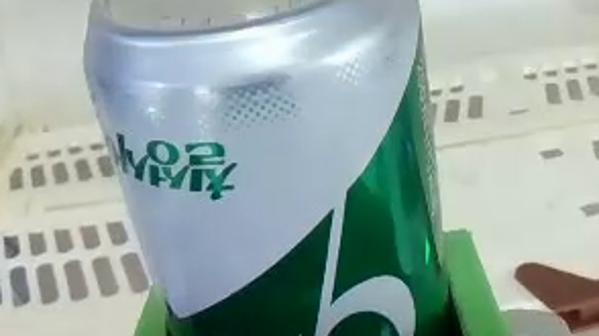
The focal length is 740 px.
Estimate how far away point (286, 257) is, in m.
0.098
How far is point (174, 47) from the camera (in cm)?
9.0
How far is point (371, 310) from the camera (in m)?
0.104
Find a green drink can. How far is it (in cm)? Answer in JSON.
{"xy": [257, 68], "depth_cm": 8.8}
